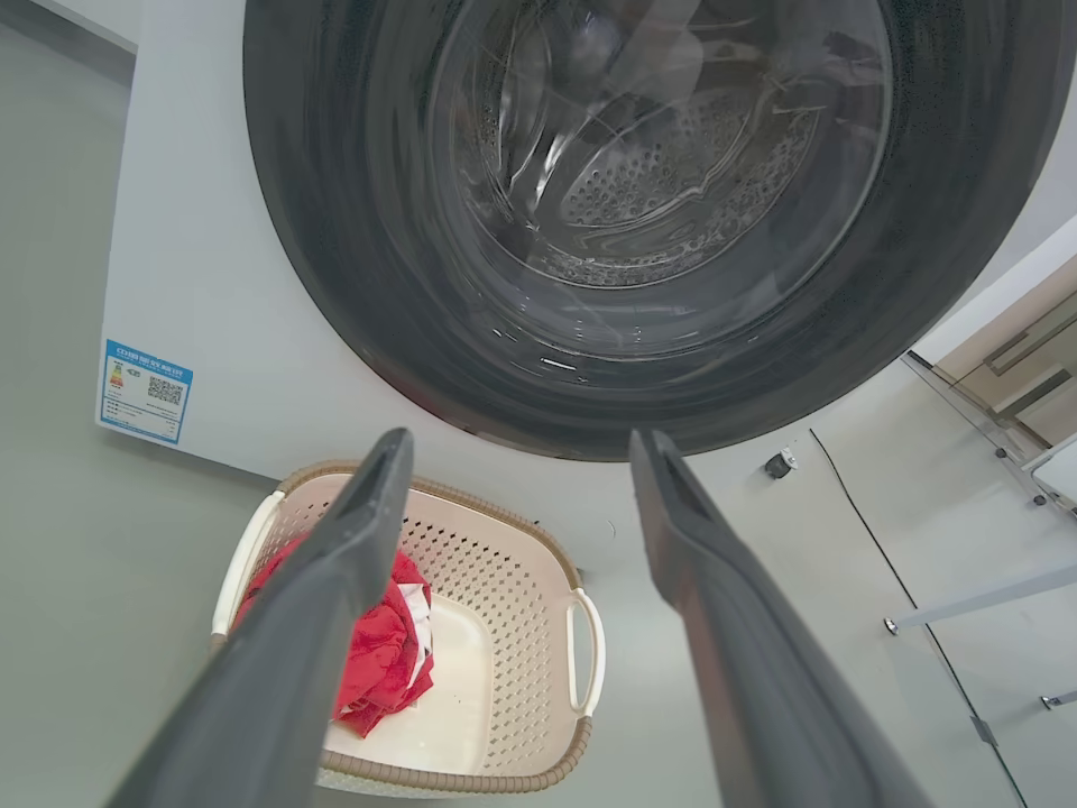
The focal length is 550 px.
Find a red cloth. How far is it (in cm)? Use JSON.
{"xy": [374, 694], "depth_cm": 43.0}
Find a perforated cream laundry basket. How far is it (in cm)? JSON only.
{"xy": [488, 736], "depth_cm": 51.7}
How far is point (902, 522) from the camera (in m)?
1.481
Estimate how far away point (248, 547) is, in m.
0.391
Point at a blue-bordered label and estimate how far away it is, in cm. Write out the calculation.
Position in the image: (144, 383)
Opposite edges: (102, 380), (185, 405)
Span in the image = sqrt((185 - 102)^2 + (405 - 380)^2) = 87 px
Actual span: about 7.6 cm
Depth = focal length * actual span / span in the image = 550 * 7.6 / 87 = 48.0 cm
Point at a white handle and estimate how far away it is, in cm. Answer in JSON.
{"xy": [583, 602], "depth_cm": 51.2}
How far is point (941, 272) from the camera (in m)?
0.388
